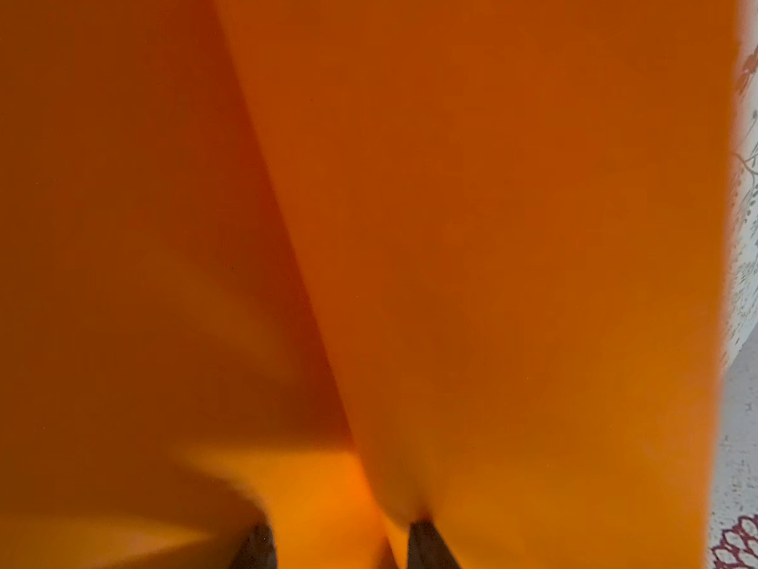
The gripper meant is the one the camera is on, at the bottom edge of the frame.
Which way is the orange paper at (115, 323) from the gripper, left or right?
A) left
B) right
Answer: A
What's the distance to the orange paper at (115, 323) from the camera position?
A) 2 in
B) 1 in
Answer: A
